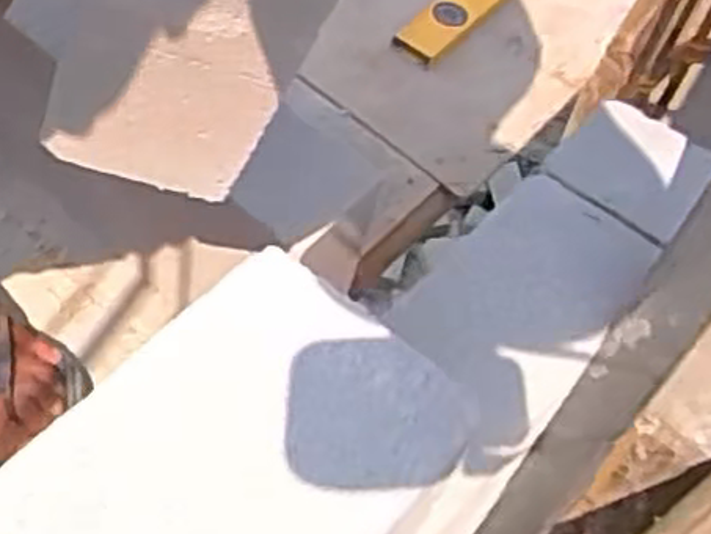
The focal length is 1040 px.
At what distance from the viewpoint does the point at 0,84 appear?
36.90 inches

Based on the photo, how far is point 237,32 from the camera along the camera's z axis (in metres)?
0.411

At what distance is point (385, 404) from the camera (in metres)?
0.372

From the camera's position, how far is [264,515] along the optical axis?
34.2 centimetres

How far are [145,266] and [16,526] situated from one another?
595 mm

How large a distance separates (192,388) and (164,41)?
0.147m

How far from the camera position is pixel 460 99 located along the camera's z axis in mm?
1140

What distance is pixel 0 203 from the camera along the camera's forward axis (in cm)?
93.2

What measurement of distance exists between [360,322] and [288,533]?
3.28 inches

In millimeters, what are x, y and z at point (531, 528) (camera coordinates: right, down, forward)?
(113, 178, 806)

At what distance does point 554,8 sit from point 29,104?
63.6cm

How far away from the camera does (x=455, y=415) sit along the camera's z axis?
37.7 cm

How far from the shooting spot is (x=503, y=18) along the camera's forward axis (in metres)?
1.211

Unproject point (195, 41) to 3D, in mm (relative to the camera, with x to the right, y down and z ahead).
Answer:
(-66, -93, 420)

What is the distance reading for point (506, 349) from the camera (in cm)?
64.9

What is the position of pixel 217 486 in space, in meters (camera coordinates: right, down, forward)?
(-0.046, 0.070, 0.346)

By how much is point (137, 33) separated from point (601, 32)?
2.949 feet
